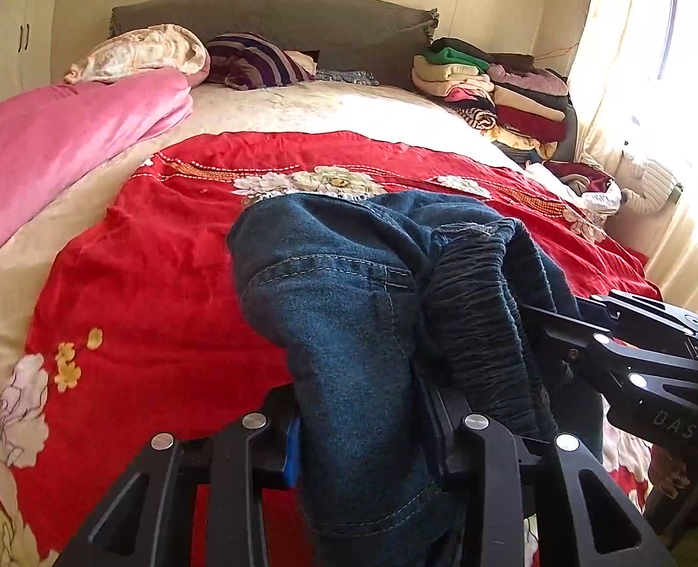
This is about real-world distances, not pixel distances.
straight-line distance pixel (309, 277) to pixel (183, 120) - 32.8 inches.
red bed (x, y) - (155, 276)
